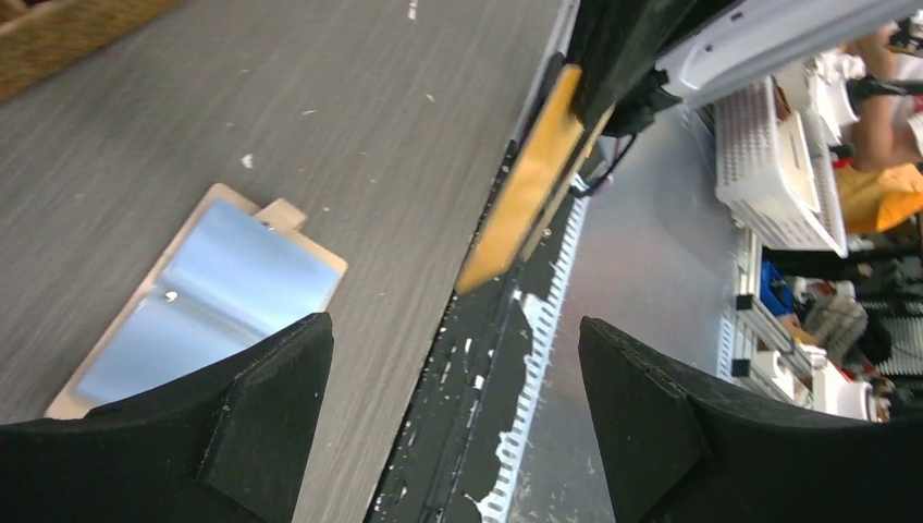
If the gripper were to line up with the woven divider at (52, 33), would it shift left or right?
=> Left
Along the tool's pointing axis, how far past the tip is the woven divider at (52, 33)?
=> 6.2 inches
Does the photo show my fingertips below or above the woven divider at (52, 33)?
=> Below
